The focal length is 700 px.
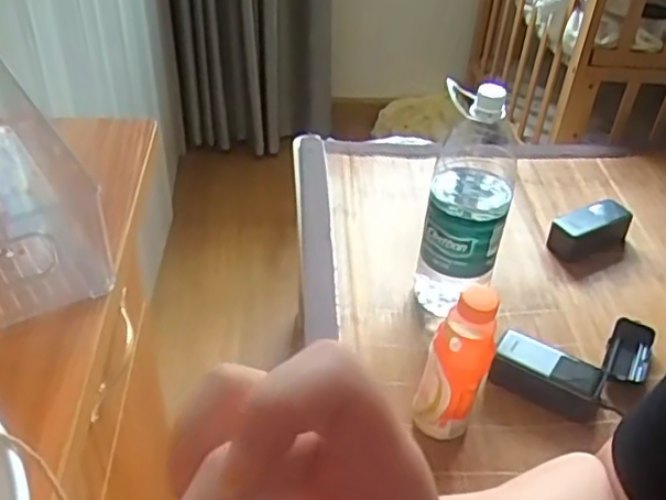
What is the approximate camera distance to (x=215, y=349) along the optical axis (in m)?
1.514

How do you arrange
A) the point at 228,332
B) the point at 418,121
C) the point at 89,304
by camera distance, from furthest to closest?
the point at 418,121 → the point at 228,332 → the point at 89,304

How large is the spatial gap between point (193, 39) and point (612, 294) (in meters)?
1.309

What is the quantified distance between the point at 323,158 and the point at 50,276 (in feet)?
2.709

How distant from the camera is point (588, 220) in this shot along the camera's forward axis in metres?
1.048

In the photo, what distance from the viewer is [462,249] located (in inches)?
34.69

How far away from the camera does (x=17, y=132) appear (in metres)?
0.602

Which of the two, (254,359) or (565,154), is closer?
(565,154)

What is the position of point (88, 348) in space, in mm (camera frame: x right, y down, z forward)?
(-147, 60, 434)

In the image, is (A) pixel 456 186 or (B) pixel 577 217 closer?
(A) pixel 456 186

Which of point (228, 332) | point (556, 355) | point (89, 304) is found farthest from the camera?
point (228, 332)

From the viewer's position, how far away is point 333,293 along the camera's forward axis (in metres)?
0.955

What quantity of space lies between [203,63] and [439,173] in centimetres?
119.8

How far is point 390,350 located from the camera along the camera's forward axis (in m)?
0.902

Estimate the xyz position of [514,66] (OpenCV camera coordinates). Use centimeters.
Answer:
(55.5, -56.0, 212.6)

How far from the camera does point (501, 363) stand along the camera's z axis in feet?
2.752

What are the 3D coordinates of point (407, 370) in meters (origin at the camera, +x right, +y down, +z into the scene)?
(0.095, 0.152, 0.886)

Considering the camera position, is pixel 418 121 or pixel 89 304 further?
pixel 418 121

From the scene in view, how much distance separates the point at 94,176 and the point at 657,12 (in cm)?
112.9

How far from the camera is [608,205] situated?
106.7 cm

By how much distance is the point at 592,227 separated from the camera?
104.1 centimetres

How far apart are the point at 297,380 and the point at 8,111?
0.540 meters

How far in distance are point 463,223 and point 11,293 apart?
1.825 ft
